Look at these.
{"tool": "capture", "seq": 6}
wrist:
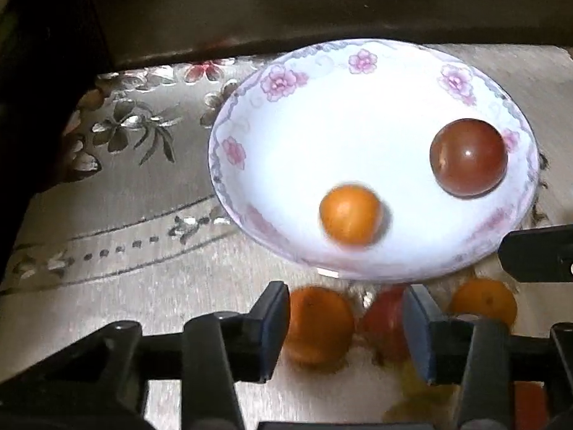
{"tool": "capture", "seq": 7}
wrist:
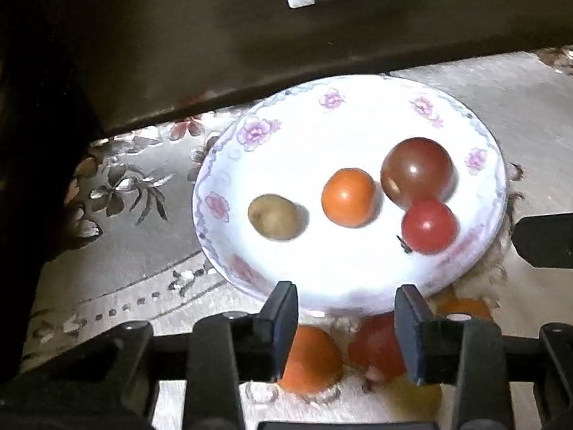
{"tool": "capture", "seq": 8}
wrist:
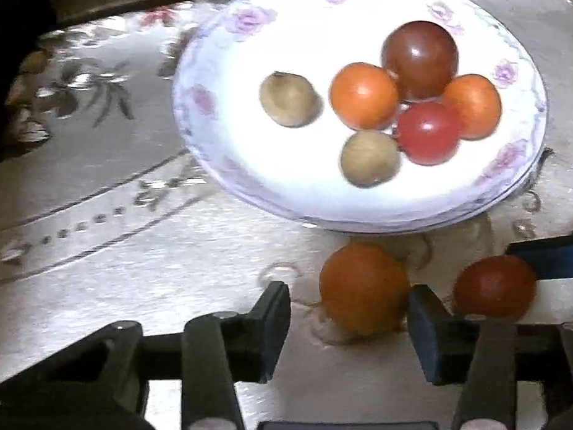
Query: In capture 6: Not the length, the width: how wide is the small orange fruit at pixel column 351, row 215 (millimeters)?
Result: approximately 30 millimeters
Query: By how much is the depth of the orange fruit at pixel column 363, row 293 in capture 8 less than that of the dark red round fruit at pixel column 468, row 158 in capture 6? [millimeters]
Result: 85 millimeters
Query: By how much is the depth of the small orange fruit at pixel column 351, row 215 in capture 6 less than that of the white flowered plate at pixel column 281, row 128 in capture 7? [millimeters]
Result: 93 millimeters
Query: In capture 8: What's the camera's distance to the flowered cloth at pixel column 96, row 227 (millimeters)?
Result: approximately 197 millimeters
